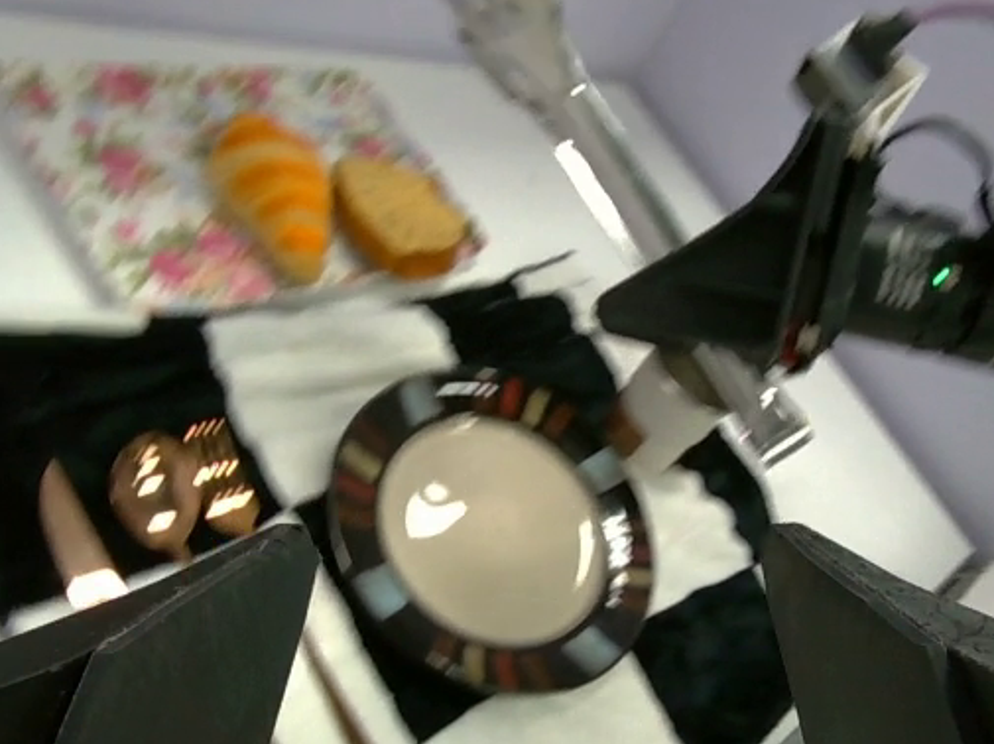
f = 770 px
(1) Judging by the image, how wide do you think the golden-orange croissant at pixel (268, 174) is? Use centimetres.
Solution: 7.3 centimetres
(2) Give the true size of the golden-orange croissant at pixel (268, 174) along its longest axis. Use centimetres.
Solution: My estimate is 10.8 centimetres.
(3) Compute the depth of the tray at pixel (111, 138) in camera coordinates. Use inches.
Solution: 20.0 inches.
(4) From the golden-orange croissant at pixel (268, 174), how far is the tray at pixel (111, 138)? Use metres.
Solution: Around 0.108 metres, point to point.
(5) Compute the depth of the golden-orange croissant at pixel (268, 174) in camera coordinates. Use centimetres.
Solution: Around 51.0 centimetres.
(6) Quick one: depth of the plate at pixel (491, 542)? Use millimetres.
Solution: The camera is 482 millimetres from the plate at pixel (491, 542).
